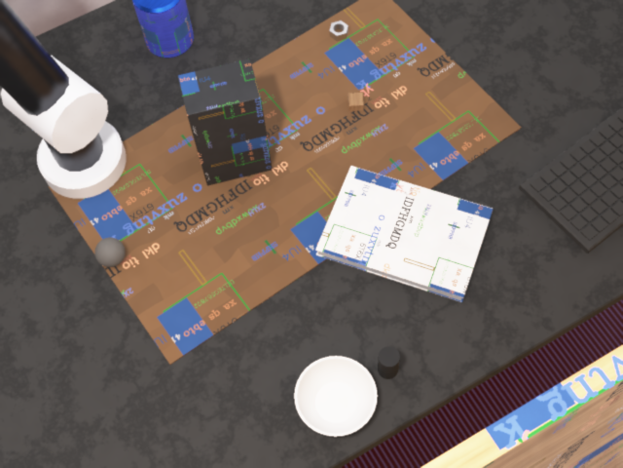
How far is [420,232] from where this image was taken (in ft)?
4.042

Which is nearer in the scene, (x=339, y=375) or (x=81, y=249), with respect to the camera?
(x=339, y=375)

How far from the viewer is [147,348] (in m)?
1.193

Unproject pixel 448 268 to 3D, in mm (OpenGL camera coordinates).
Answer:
(179, -45, -1206)

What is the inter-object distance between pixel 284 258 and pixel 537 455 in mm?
581

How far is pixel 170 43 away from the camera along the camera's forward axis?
137.4 centimetres

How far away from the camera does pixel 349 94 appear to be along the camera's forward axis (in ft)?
4.399

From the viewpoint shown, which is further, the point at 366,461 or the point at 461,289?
the point at 366,461

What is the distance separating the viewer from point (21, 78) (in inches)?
42.06

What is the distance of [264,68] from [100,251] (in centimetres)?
38.1

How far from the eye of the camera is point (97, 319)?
1.215 m

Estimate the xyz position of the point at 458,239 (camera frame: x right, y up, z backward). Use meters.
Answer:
(0.196, -0.007, -1.225)

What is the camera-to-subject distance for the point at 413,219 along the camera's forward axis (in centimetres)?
124.1

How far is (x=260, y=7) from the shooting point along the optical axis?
1.445 m

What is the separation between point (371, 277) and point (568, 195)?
290 millimetres

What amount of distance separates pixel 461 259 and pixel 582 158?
23.5 centimetres

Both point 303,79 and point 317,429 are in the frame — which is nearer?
point 317,429
